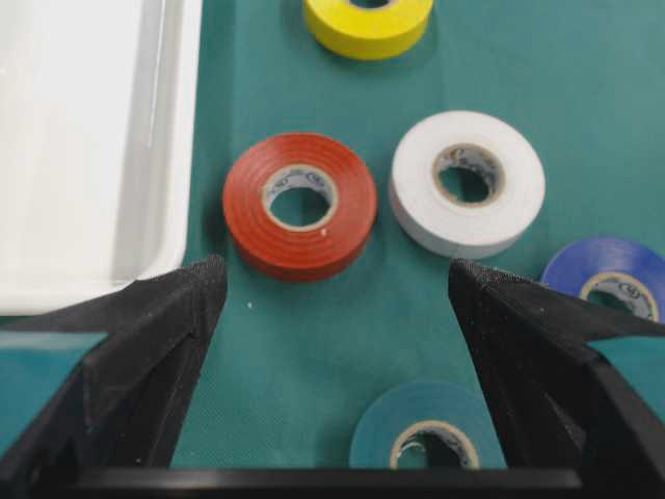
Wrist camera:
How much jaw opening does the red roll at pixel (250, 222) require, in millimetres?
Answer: 74
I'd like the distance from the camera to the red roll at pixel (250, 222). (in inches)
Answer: 12.5
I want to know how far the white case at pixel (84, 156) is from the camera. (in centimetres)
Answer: 34.4
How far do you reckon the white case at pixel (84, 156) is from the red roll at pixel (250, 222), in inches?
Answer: 3.9
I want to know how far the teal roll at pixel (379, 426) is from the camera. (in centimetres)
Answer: 28.9
